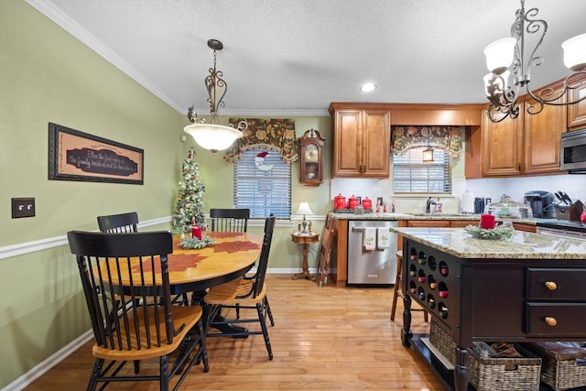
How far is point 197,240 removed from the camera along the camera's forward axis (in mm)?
2006

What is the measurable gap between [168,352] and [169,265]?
1.53 feet

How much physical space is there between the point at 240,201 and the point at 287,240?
3.17ft

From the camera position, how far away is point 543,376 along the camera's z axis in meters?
1.55

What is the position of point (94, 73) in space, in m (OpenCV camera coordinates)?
(-1.73, -1.07, 2.17)

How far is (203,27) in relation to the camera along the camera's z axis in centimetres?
197

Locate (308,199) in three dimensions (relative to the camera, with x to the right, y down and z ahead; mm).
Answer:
(237, 57, 3883)

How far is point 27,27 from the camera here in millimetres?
1630

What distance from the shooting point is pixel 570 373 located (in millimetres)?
1483

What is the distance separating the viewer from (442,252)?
1549mm

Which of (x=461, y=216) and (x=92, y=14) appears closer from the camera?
(x=92, y=14)

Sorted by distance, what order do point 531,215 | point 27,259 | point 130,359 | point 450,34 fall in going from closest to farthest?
point 130,359 → point 27,259 → point 450,34 → point 531,215

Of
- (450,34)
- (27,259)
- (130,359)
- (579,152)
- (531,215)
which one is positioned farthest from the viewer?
(531,215)

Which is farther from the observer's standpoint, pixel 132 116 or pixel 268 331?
pixel 132 116

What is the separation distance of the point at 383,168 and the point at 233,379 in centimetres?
303

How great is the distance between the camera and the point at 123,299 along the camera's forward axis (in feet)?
3.90

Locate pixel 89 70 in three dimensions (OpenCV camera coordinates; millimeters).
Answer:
(-1738, -1062, 2113)

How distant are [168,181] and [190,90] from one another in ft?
4.19

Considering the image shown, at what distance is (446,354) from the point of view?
175 centimetres

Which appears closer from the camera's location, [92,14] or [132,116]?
[92,14]

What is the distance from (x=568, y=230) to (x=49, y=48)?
4868 mm

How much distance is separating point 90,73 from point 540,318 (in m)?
3.60

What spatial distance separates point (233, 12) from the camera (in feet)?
5.93
